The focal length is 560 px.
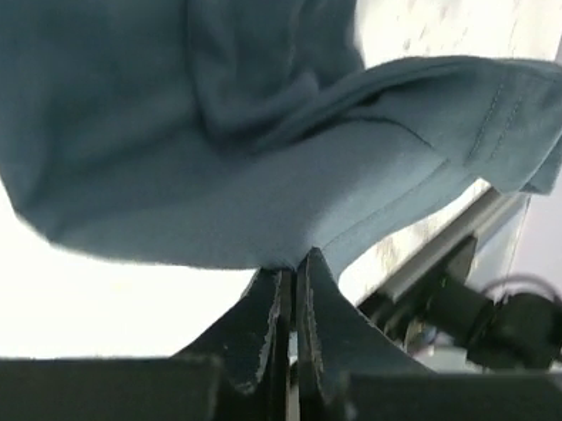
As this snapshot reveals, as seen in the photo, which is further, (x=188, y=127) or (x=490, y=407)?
(x=188, y=127)

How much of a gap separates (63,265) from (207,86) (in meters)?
0.098

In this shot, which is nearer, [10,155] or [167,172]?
[10,155]

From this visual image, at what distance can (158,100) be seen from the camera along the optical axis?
0.755ft

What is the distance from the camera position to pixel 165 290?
11.74 inches

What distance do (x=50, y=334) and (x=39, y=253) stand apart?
44 mm

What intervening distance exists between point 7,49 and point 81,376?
0.177 meters

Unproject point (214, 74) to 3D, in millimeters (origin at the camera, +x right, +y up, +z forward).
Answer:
(-29, 59, 240)

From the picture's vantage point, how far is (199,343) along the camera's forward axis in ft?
0.285

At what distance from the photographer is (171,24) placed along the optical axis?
8.90 inches

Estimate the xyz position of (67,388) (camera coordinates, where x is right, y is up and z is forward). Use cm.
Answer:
(-1.3, -1.1, 3.4)

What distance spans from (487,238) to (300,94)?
1.748 feet

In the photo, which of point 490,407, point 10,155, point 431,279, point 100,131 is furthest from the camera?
point 431,279

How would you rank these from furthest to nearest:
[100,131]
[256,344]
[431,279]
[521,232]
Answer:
1. [521,232]
2. [431,279]
3. [100,131]
4. [256,344]

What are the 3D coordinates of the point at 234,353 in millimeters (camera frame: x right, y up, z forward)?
(-7, -20, 80)

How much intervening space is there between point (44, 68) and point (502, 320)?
0.479 m

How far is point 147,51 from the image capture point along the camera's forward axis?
0.727ft

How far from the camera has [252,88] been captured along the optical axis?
0.251 metres

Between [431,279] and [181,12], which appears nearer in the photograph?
[181,12]

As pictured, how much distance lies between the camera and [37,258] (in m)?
0.231

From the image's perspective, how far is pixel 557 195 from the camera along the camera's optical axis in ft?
2.603

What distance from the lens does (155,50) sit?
0.224 metres

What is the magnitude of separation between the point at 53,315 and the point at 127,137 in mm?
89
